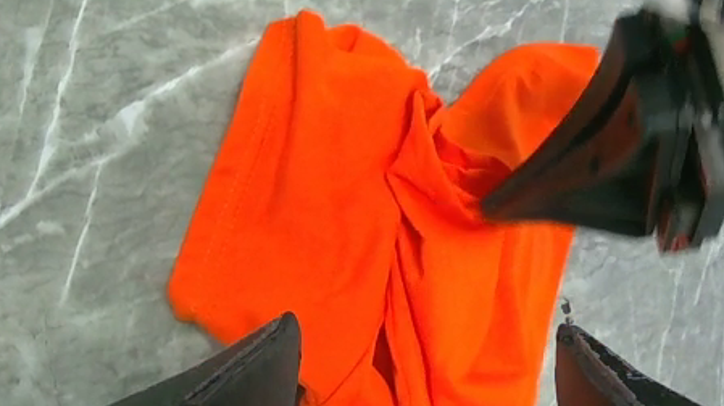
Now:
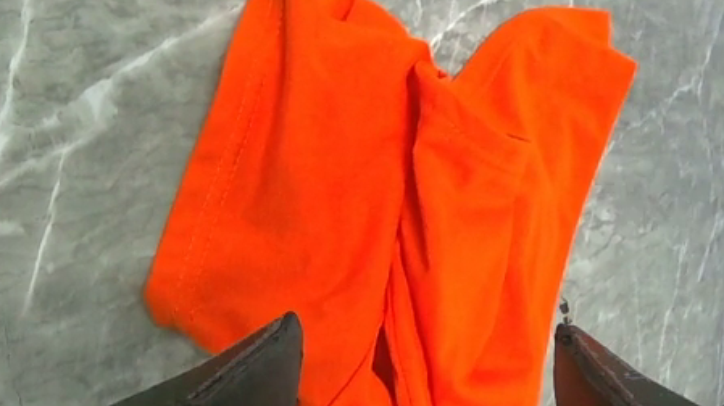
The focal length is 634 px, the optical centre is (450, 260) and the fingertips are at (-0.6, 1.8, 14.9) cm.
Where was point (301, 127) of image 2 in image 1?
[309, 146]
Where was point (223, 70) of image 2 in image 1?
[240, 94]
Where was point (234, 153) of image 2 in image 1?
[249, 168]
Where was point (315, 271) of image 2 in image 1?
[321, 273]
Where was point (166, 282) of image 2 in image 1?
[187, 281]
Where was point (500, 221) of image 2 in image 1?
[494, 236]
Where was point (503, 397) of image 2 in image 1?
[500, 399]
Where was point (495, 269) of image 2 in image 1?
[489, 280]
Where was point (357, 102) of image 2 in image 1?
[360, 124]
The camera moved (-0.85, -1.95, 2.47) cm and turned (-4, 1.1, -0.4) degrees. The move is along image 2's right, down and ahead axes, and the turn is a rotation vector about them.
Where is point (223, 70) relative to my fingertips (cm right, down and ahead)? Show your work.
Match in image 1: (240, 94)
Lens distortion: small
Without the rotation = (240, 94) rotated by (4, -1.1, 0.4) degrees = (223, 43)
Disparity in y = 43 - 70 = -27 px
Pixels from centre = 43 - 260 = -217 px
Depth = (focal length * move down - pixels from centre * move ahead) / disparity = (634 * (-1.95) - (-217) * 2.47) / (-27) = (-1236.3 - (-535.99)) / (-27) = -700.31 / (-27) = 25.9 cm
Right of the camera ≈ -9.4 cm
Down from the camera ≈ -7.8 cm
Offset = (right, down, depth) - fingertips = (-9.4, -7.8, 25.9) - (-0.6, 1.8, 14.9) = (-8.8, -9.6, 11.0) cm
Between the fingers? no
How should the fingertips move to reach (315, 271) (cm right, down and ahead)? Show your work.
Match in image 1: (321, 273)
Lens distortion: small
Without the rotation = (321, 273) rotated by (4, -1.1, 0.4) degrees = (308, 228)
Disparity in y = 228 - 271 = -43 px
Pixels from centre = 228 - 260 = -32 px
Depth = (focal length * move down - pixels from centre * move ahead) / disparity = (634 * (-1.95) - (-32) * 2.47) / (-43) = (-1236.3 - (-79.04)) / (-43) = -1157.26 / (-43) = 26.9 cm
Right of the camera = (x - centre x) * depth / focal length = (315 - 450) * 26.9 / 634 = -5.7 cm
Down from the camera = (y - centre y) * depth / focal length = (271 - 260) * 26.9 / 634 = 0.5 cm
Offset = (right, down, depth) - fingertips = (-5.7, 0.5, 26.9) - (-0.6, 1.8, 14.9) = (-5.1, -1.3, 12.0) cm
Between the fingers? no
